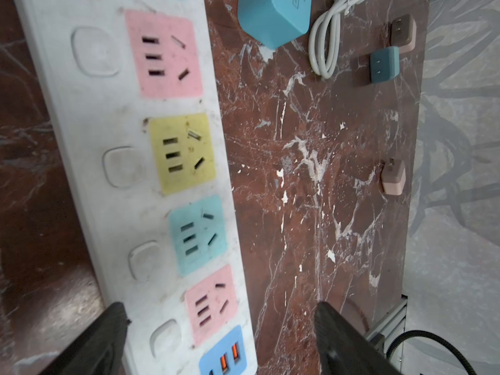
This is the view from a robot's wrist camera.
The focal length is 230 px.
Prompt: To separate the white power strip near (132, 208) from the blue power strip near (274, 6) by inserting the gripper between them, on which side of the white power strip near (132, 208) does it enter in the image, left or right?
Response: Right

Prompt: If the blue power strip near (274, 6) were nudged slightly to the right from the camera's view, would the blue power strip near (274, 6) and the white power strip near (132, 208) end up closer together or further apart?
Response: Further apart

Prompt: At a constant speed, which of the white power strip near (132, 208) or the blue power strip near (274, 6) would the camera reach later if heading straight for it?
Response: The blue power strip

